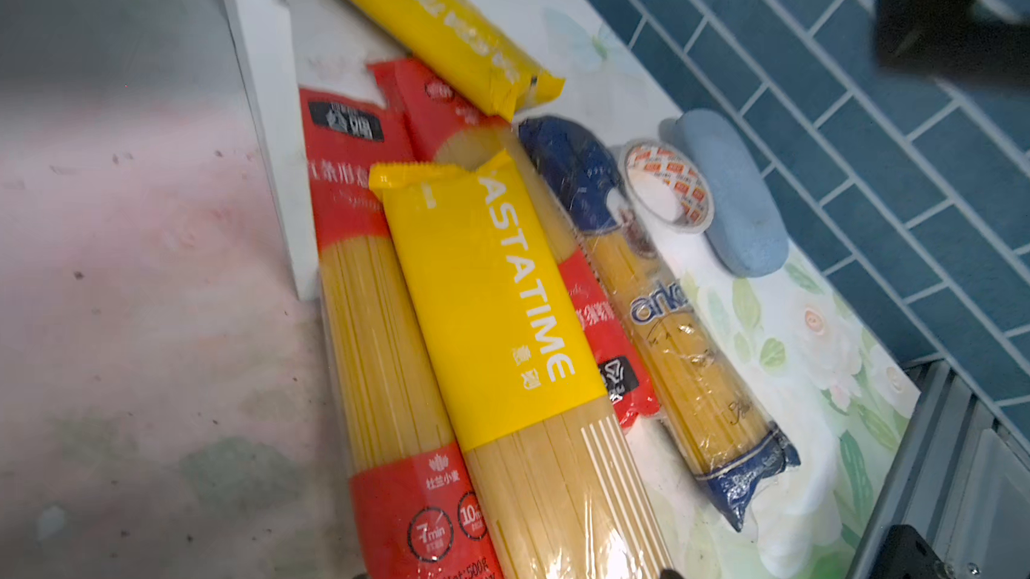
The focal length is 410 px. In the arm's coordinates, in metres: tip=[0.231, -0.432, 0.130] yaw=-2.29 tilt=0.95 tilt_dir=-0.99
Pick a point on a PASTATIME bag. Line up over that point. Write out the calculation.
PASTATIME bag: at (499, 309)
Going straight down, the gripper lands at: (439, 562)
Error right in the picture: about 0.018 m
Error up in the picture: about 0.106 m
Picture right, in the arm's axes = (cos(yaw), sin(yaw)) = (cos(-2.29), sin(-2.29)) = (-0.659, -0.752)
Picture up, in the arm's axes = (-sin(yaw), cos(yaw)) = (0.752, -0.659)
Move = error right * picture right + error up * picture up = 0.018 * (-0.659, -0.752) + 0.106 * (0.752, -0.659) = (0.068, -0.083) m
New position = tip + move = (0.231, -0.432) + (0.068, -0.083) = (0.299, -0.515) m
Length of the move = sqrt(0.068^2 + (-0.083)^2) = 0.107 m
Lined up to begin with (within 0.02 m)? 0.107 >= 0.02, so no
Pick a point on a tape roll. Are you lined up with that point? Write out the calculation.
Tape roll: at (672, 185)
Going straight down, the gripper lands at: (439, 562)
Error right in the picture: about 0.187 m
Error up in the picture: about 0.274 m
Picture right, in the arm's axes = (cos(yaw), sin(yaw)) = (cos(-2.29), sin(-2.29)) = (-0.659, -0.752)
Picture up, in the arm's axes = (-sin(yaw), cos(yaw)) = (0.752, -0.659)
Move = error right * picture right + error up * picture up = 0.187 * (-0.659, -0.752) + 0.274 * (0.752, -0.659) = (0.083, -0.321) m
New position = tip + move = (0.231, -0.432) + (0.083, -0.321) = (0.314, -0.753) m
Length of the move = sqrt(0.083^2 + (-0.321)^2) = 0.332 m
Lined up (within 0.02 m)? 0.332 >= 0.02, so no
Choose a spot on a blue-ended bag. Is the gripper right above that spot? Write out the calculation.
Blue-ended bag: at (690, 333)
Going straight down, the gripper lands at: (439, 562)
Error right in the picture: about 0.153 m
Error up in the picture: about 0.122 m
Picture right, in the arm's axes = (cos(yaw), sin(yaw)) = (cos(-2.29), sin(-2.29)) = (-0.659, -0.752)
Picture up, in the arm's axes = (-sin(yaw), cos(yaw)) = (0.752, -0.659)
Move = error right * picture right + error up * picture up = 0.153 * (-0.659, -0.752) + 0.122 * (0.752, -0.659) = (-0.009, -0.195) m
New position = tip + move = (0.231, -0.432) + (-0.009, -0.195) = (0.222, -0.627) m
Length of the move = sqrt((-0.009)^2 + (-0.195)^2) = 0.195 m
Lined up (within 0.02 m)? 0.195 >= 0.02, so no
